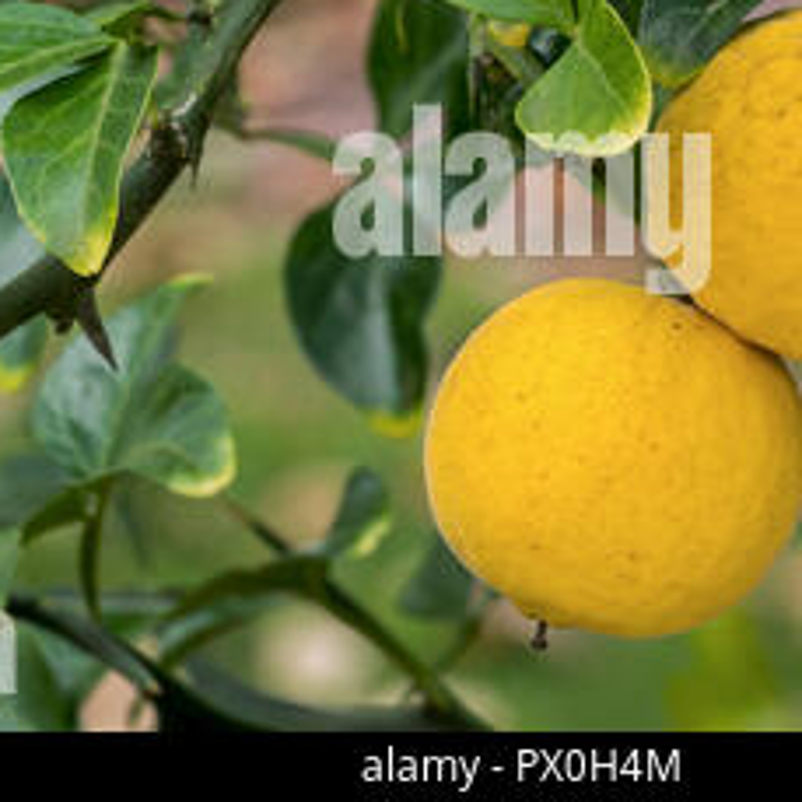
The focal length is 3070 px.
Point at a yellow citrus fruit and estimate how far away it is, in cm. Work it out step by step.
Pixel: (614, 460)
Edge pixels: (432, 411), (800, 509)
Size in pixels = sqrt((800 - 432)^2 + (509 - 411)^2) = 381 px
Real size: about 4.1 cm
Depth = focal length * real size / size in pixels = 3070 * 4.1 / 381 = 33.0 cm
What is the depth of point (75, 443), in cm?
43.4
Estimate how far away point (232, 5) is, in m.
0.35
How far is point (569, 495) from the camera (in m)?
0.33
